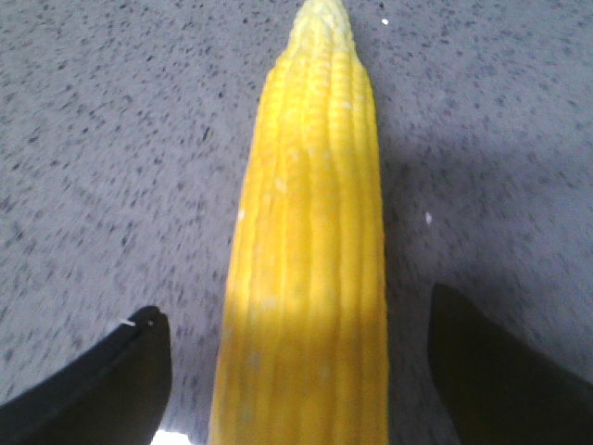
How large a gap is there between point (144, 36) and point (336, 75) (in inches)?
3.70

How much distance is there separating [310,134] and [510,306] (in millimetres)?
97

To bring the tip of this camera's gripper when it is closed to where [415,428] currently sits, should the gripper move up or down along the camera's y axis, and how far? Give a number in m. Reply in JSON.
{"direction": "down", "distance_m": 0.042}

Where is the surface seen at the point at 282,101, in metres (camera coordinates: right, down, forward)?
(-0.004, -0.036, 0.148)

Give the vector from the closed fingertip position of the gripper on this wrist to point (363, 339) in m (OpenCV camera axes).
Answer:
(0.016, 0.003, 0.008)

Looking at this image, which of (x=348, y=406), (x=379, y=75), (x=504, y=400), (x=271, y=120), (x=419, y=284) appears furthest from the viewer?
(x=379, y=75)

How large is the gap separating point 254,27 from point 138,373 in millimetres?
151

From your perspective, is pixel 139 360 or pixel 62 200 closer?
pixel 139 360

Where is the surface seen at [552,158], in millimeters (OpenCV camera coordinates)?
(101, -21, 180)

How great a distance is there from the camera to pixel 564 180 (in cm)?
17.8

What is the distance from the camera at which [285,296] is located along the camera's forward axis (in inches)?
4.98

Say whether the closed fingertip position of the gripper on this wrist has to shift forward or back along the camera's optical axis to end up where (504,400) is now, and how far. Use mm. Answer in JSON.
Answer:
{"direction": "back", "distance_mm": 35}

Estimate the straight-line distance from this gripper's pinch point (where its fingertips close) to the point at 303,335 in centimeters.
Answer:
0.4

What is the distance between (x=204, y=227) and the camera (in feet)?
0.571

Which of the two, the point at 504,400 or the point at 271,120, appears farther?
the point at 271,120

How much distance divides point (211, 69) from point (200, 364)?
116 mm

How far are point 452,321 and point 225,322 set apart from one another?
0.067 m

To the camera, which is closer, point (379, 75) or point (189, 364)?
point (189, 364)

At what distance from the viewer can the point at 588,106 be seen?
18.6 centimetres

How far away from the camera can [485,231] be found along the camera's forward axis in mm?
173

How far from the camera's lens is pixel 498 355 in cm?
8.5

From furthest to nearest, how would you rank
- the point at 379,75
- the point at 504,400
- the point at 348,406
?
the point at 379,75
the point at 348,406
the point at 504,400

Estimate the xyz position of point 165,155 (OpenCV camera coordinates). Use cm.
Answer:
(-5.1, -2.2, 18.1)

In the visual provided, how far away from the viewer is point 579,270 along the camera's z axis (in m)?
0.170

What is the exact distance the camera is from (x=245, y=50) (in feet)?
0.632

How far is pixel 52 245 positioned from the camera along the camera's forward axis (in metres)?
0.173

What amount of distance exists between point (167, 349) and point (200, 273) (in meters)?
0.057
